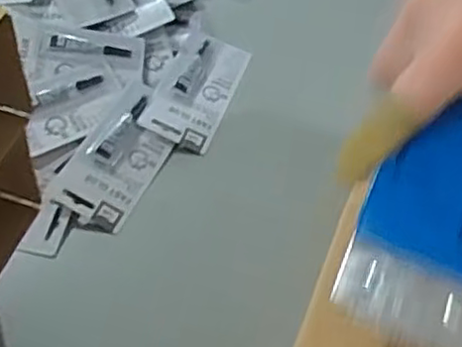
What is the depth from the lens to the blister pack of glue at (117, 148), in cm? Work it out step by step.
Opposite edges: (146, 86), (55, 203)
Actual span parallel to the image plane ~ 14.7 cm
Apparent span = sqrt((146 - 55)**2 + (203 - 86)**2) = 148 px
Focal length ~ 660 px
Depth = focal length * actual span / apparent span = 660 * 14.7 / 148 = 65.6 cm
